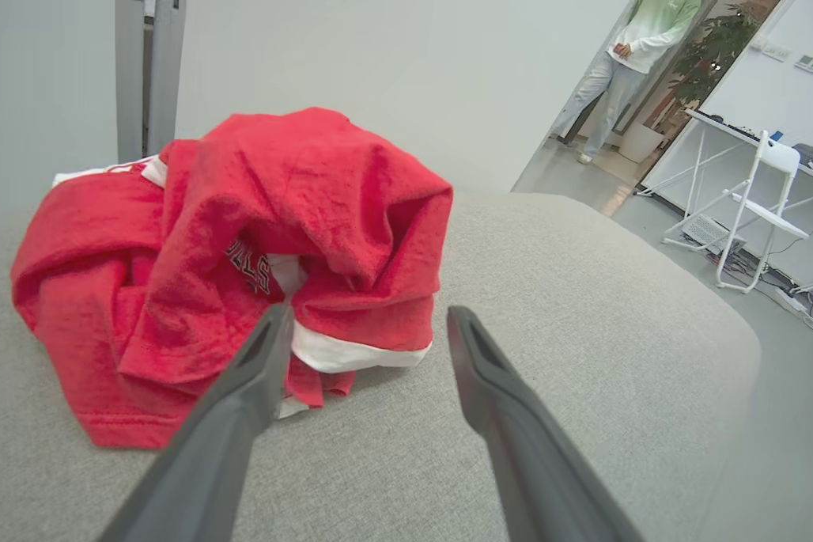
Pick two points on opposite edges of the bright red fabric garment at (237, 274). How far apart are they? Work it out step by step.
Physical size: about 21.3 cm
Edges: (45, 346), (452, 195)
Size in pixels = sqrt((452 - 45)^2 + (346 - 195)^2) = 434 px
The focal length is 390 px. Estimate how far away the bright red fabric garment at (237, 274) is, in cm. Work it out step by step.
Distance from the camera = focal length * physical size / size in pixels = 390 * 21.3 / 434 = 19.1 cm
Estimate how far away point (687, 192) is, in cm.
316.9
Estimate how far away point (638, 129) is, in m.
3.884
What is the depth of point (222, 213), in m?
0.163
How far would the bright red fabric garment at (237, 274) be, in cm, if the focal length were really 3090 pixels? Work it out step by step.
Distance from the camera = focal length * physical size / size in pixels = 3090 * 21.3 / 434 = 151.7 cm
